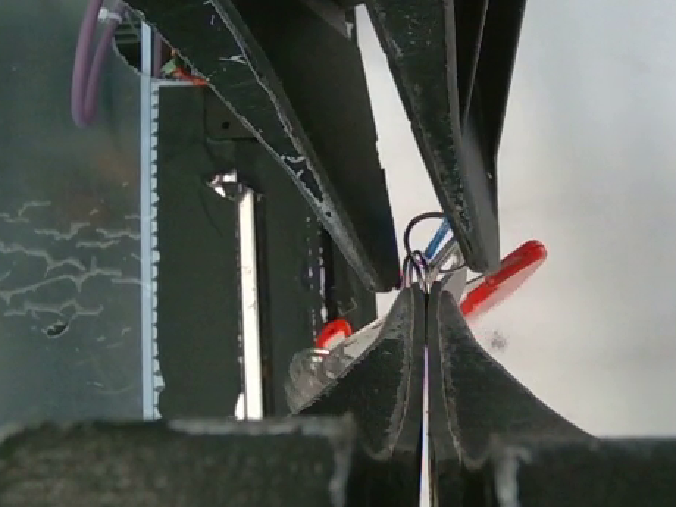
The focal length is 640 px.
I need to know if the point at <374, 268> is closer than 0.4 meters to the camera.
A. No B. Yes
B.
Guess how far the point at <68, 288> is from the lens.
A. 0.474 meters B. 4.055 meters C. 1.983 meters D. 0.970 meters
A.
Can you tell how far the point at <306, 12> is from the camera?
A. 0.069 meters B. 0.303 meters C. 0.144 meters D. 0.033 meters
C.
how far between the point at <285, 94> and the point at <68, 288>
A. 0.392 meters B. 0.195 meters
A.
